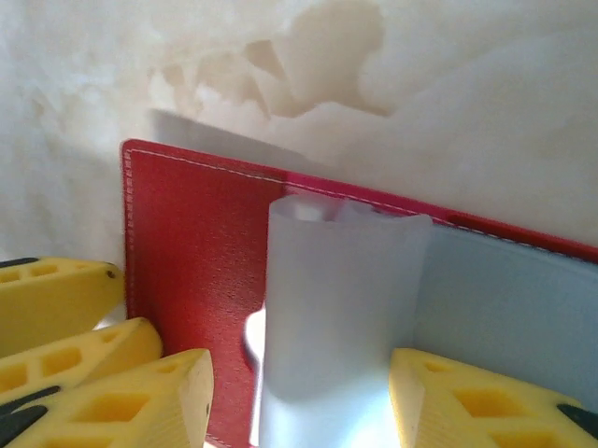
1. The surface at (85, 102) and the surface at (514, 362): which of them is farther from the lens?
surface at (85, 102)
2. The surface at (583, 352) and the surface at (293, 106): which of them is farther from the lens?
surface at (293, 106)
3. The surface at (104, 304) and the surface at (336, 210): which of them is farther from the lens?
surface at (104, 304)
